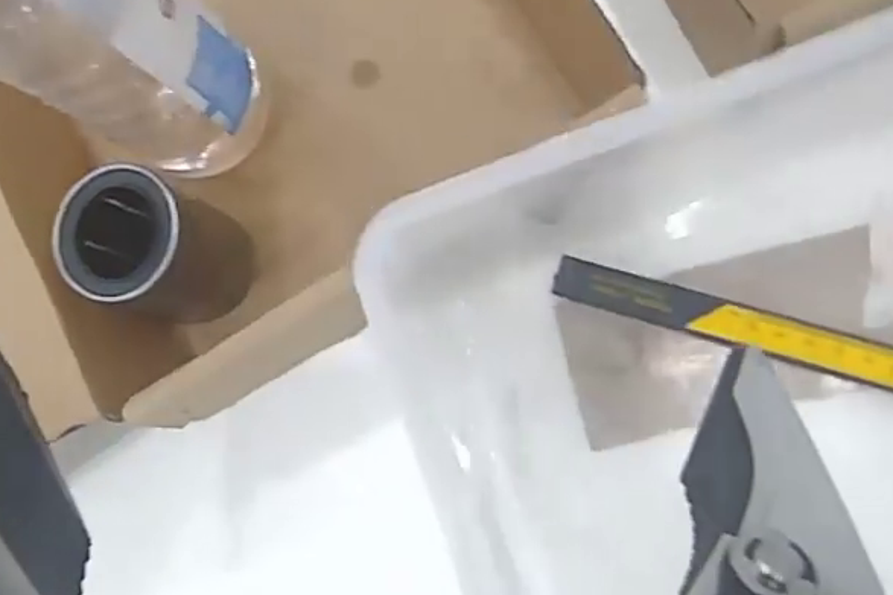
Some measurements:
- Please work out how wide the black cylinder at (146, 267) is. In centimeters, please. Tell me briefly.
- Around 4.4 cm across.
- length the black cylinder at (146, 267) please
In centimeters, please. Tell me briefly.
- It's about 8.1 cm long.
